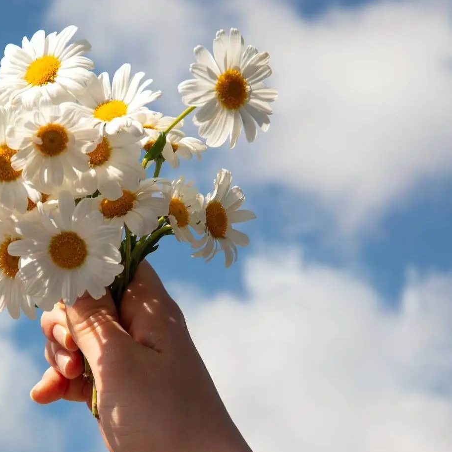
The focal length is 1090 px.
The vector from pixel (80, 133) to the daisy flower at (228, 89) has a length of 0.087 m.
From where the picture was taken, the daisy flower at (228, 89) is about 0.532 m away.
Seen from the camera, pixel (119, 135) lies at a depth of 0.498 m.
